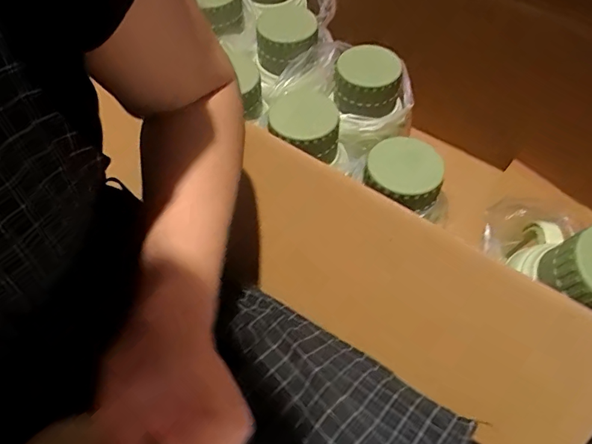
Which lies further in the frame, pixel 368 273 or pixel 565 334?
pixel 368 273

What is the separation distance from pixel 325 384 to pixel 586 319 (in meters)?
0.227

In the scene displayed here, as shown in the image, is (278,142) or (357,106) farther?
(357,106)

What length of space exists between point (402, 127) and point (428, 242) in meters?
0.297

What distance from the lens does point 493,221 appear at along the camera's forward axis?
0.577 m

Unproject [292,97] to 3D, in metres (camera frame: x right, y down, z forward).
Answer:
(-0.005, -0.184, 0.715)

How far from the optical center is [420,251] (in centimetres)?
45.7

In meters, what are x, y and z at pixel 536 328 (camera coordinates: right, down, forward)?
(0.212, 0.094, 0.424)

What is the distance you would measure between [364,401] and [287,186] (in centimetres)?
24.8

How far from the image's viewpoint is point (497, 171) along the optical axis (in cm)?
91.8

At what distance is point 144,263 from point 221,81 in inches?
6.06

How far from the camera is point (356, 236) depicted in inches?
19.54

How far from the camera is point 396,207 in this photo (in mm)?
477

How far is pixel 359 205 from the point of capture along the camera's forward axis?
1.598ft

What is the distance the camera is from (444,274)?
0.448 meters

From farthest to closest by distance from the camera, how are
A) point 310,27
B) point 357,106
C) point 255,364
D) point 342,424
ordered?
point 310,27
point 357,106
point 255,364
point 342,424

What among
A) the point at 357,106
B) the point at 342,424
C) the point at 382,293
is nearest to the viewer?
the point at 342,424

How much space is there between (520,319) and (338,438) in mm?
198

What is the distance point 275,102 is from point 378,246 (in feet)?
1.146

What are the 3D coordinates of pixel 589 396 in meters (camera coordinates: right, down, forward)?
(0.255, 0.151, 0.418)

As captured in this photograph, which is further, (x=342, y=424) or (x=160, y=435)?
(x=342, y=424)

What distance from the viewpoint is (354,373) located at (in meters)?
0.407

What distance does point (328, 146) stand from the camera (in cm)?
62.2
